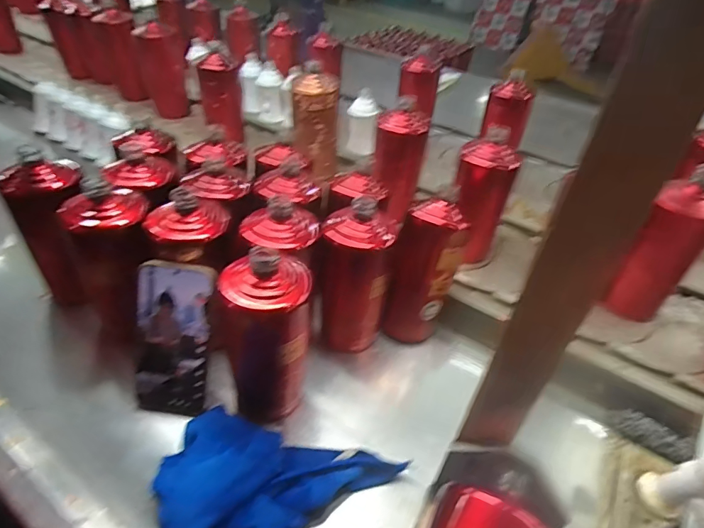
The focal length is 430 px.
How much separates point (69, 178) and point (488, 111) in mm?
647

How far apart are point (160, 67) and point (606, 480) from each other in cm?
96.8

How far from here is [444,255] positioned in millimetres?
494

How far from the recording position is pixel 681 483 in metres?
0.39

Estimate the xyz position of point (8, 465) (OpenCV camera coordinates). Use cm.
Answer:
(-30.8, 18.1, 38.9)

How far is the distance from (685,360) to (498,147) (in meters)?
0.35

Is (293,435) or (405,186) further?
(405,186)

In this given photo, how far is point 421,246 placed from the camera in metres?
0.50

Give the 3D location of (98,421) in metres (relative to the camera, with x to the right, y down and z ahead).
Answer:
(-0.259, 0.161, 0.442)

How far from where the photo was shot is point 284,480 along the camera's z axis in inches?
15.39

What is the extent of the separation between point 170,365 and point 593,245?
0.39m

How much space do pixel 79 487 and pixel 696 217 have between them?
0.68 metres

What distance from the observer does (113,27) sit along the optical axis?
85.0 cm

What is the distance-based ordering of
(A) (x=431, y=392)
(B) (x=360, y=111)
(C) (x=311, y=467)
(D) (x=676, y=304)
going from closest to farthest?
(C) (x=311, y=467) → (A) (x=431, y=392) → (D) (x=676, y=304) → (B) (x=360, y=111)

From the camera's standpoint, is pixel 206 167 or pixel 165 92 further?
pixel 165 92

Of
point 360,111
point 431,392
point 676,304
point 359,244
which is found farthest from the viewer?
point 360,111

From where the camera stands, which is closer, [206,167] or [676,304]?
[206,167]

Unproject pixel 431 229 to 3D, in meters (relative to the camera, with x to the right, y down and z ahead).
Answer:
(0.092, -0.040, 0.495)

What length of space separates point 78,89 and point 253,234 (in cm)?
58.2

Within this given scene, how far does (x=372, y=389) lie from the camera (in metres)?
0.51

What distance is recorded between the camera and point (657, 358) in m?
0.53

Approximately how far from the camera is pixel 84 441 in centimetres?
42.7

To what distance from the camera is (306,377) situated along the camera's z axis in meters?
0.49
